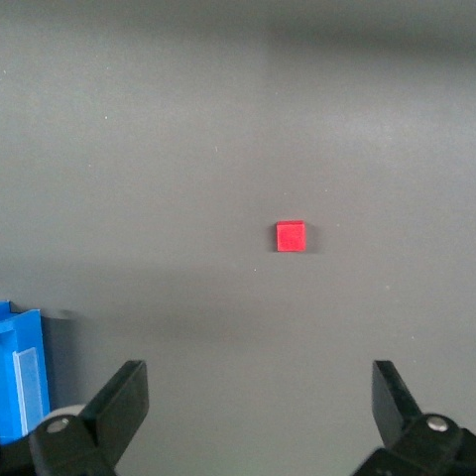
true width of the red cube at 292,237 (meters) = 0.041
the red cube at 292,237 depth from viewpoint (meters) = 0.508
